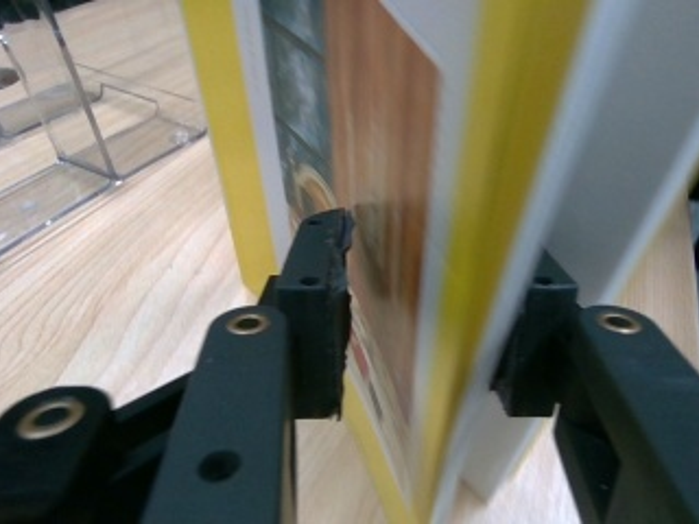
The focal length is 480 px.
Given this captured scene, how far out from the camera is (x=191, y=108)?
14.25 inches

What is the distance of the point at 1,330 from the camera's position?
0.21 metres

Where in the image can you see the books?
(383, 164)

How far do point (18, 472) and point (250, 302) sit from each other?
176mm

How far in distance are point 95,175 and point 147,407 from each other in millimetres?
271

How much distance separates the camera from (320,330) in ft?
0.27

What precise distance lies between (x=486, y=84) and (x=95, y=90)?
1.306 feet

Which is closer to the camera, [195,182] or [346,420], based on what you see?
[346,420]

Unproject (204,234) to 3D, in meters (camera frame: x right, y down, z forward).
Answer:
(-0.078, -0.015, 0.260)

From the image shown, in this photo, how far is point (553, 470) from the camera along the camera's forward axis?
169mm

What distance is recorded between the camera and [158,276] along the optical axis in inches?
9.36

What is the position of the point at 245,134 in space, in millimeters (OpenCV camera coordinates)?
(-36, -45, 169)

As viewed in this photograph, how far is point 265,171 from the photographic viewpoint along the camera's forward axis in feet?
0.57

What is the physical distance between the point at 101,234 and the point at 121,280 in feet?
0.13

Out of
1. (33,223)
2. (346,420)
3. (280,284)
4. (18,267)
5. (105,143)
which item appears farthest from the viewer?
(105,143)

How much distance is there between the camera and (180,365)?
20.1 centimetres

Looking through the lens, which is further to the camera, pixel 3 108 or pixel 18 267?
pixel 3 108

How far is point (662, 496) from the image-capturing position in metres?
0.05
